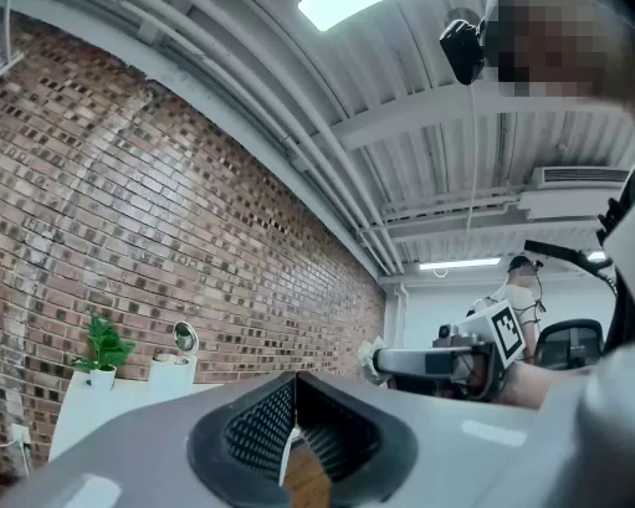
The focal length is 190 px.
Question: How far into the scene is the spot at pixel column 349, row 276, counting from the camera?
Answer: 2.492 m

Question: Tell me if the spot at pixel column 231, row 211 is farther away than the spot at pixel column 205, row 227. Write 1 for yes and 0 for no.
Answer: 1

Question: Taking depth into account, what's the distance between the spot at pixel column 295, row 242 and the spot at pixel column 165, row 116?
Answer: 1.304 m

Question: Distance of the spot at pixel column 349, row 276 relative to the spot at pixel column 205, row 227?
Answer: 1.925 m

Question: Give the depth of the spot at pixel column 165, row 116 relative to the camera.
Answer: 0.763 m

